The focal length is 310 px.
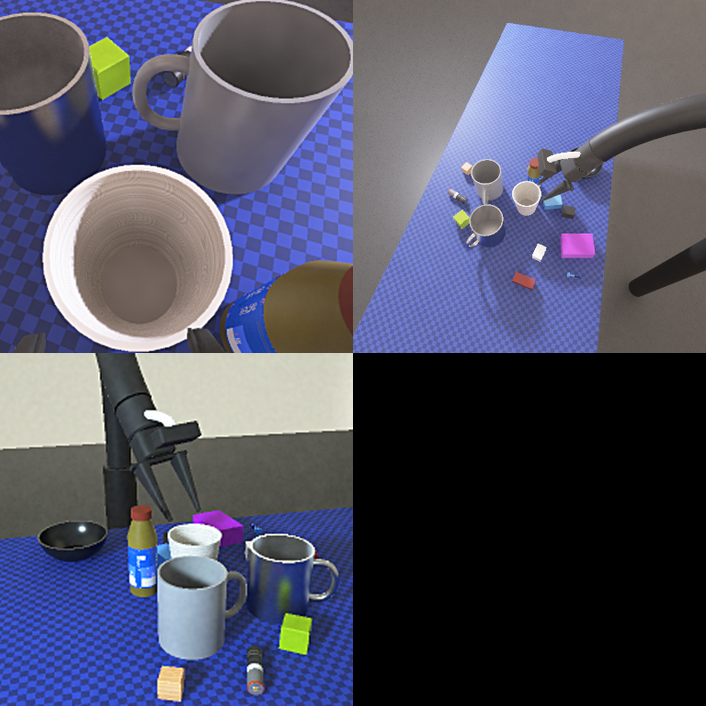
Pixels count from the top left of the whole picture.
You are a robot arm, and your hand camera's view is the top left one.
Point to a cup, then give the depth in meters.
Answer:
[137,258], 0.212 meters

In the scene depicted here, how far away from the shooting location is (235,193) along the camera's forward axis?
0.814ft

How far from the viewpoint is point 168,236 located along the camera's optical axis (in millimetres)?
192

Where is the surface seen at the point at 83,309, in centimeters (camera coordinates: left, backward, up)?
(4.3, -13.5, -6.2)

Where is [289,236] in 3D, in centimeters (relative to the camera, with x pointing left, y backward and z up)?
(-7.8, -23.7, -4.4)

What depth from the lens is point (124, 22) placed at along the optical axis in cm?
34.6

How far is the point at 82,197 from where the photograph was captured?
0.145 meters

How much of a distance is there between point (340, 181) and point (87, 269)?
204mm

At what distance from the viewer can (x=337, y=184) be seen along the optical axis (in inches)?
10.35

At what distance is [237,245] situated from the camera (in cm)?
22.9

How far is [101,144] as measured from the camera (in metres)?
0.236

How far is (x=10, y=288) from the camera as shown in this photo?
195 mm

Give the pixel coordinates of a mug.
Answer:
(258, 62)
